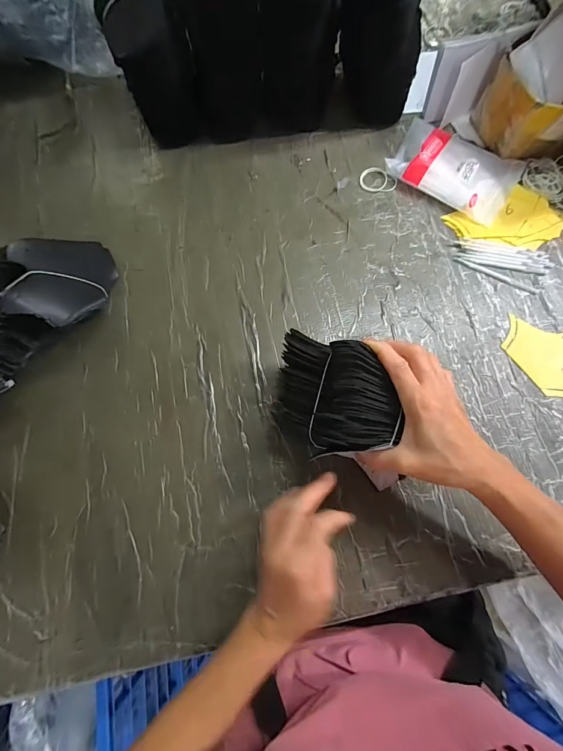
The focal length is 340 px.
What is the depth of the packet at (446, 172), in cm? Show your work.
Opposite edges: (403, 140), (507, 196)
Real size ~ 17.3 cm
Apparent size = sqrt((507 - 403)**2 + (196 - 140)**2) = 118 px
Depth = focal length * real size / apparent size = 340 * 17.3 / 118 = 49.8 cm
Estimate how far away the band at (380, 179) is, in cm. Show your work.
Opposite edges: (358, 181), (396, 181)
Real size ~ 5.7 cm
Apparent size = 396 - 358 = 38 px
Depth = focal length * real size / apparent size = 340 * 5.7 / 38 = 51.0 cm
